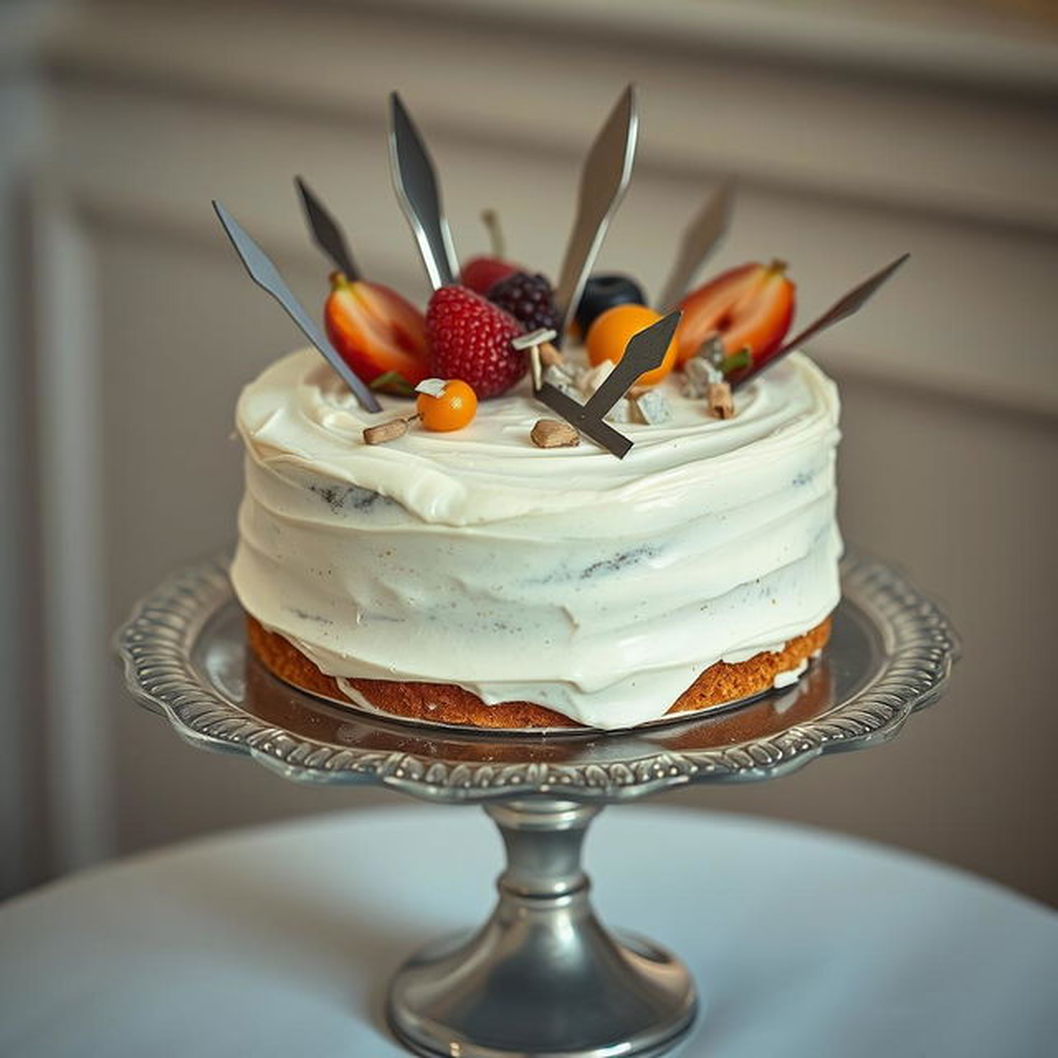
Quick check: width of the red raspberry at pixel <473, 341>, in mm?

27 mm.

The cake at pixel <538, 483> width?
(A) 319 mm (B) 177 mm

B

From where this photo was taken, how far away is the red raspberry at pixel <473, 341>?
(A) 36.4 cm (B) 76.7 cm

B

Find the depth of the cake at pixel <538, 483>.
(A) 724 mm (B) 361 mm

A

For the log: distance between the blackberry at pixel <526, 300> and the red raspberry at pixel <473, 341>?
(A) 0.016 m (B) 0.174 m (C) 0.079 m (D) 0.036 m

D

